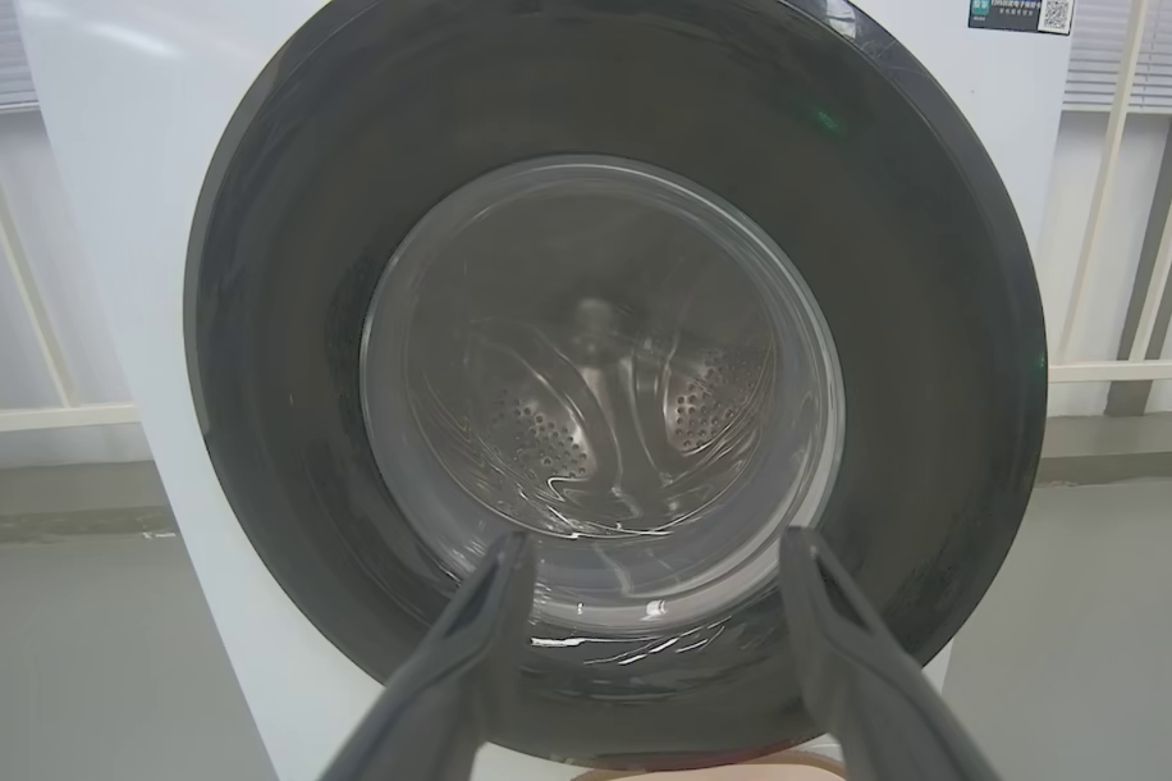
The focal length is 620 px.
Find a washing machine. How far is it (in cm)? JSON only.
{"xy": [477, 164], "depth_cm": 34.3}
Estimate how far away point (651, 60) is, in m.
0.301
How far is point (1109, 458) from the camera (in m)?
1.390
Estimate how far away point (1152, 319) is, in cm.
138.9
